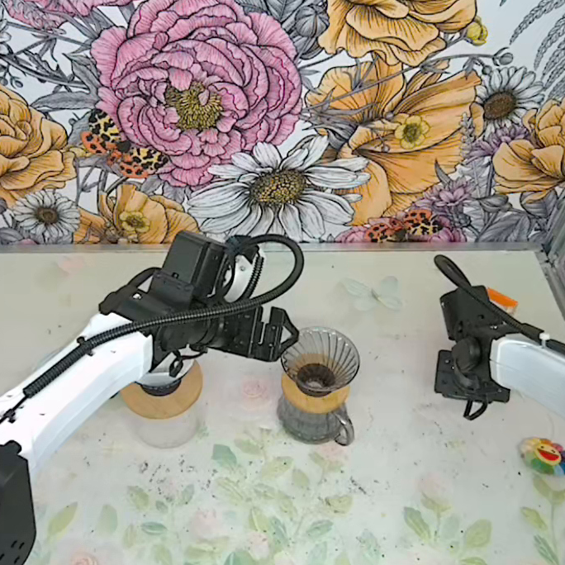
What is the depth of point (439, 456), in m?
0.963
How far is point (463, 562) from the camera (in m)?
0.860
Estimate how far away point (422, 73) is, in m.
1.003
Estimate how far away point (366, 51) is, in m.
0.977
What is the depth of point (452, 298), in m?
0.845
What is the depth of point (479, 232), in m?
1.265
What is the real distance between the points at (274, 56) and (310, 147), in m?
0.184
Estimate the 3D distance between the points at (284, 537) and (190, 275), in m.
0.430
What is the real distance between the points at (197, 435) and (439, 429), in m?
0.381
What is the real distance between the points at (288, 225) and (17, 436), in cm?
84.8
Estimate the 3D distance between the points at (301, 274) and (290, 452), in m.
0.392
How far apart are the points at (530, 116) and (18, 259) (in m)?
0.972
